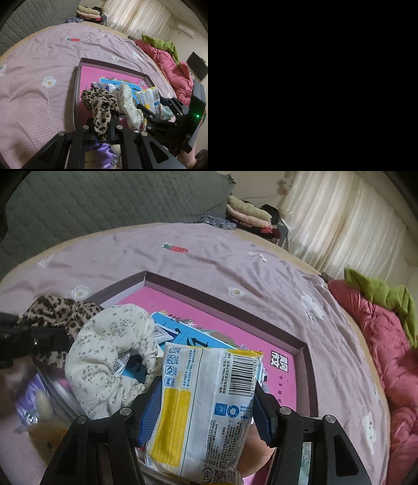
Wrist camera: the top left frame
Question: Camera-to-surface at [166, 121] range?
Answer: 11.0 cm

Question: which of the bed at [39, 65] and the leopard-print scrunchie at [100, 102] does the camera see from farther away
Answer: the bed

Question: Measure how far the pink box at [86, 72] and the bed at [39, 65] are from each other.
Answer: 14.9 cm

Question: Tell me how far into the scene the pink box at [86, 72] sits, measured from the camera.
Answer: 22.7 cm

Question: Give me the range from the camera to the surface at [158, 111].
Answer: 16.7 cm

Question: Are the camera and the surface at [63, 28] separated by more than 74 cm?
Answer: no

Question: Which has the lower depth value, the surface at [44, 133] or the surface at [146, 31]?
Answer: the surface at [44, 133]

